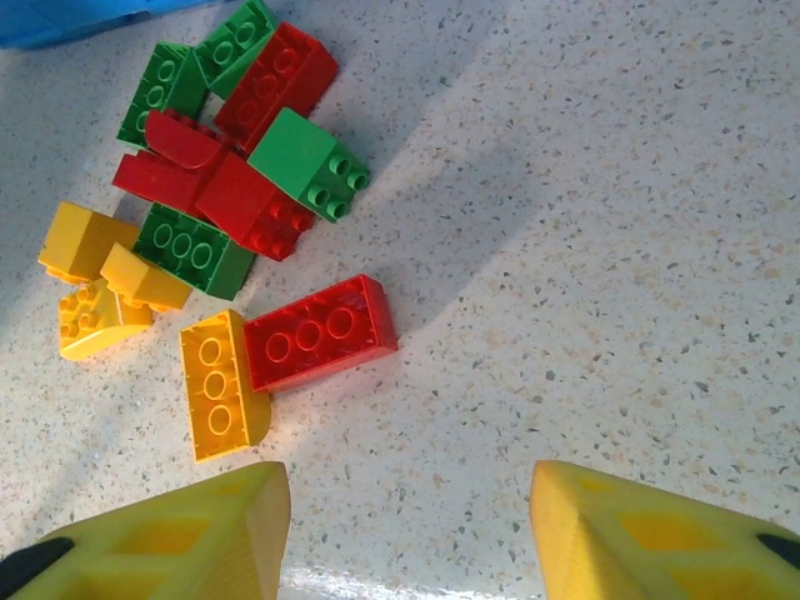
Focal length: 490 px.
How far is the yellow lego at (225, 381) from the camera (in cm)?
22.5
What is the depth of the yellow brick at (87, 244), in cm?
27.2
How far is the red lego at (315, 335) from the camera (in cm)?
22.0
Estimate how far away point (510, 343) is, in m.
0.19
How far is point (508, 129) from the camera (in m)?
0.21
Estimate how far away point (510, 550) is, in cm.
18.0
